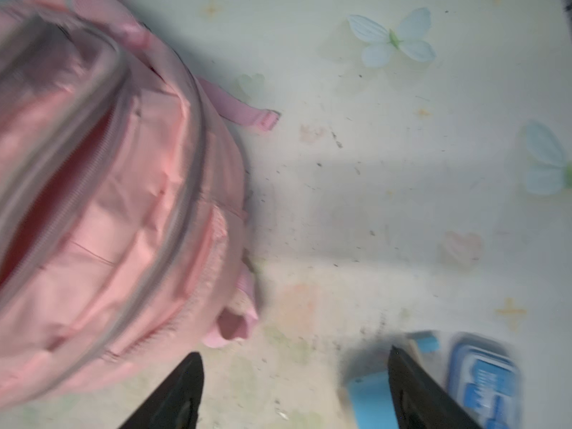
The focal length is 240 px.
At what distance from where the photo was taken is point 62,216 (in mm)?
157

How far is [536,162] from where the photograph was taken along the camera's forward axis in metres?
0.254

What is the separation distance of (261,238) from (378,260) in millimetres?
121

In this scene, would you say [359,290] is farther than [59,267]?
Yes

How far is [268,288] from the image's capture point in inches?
9.51

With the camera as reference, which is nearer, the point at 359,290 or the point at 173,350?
the point at 173,350

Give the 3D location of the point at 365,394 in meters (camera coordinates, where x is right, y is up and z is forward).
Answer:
(0.061, -0.128, 0.176)

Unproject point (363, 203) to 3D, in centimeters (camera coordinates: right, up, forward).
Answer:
(8.3, 1.0, 25.8)

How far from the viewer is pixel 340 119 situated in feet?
0.947

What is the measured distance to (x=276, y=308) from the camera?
0.773ft

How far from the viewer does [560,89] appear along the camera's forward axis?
0.276 m

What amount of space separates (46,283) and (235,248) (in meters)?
0.121

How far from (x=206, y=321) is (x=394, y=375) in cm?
15.0

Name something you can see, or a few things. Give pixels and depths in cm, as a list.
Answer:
- bag (92, 222): 16.4 cm

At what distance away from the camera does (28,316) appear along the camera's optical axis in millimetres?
154

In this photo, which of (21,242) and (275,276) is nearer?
(21,242)

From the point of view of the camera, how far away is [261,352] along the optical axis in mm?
226

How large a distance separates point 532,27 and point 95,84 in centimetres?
47.6
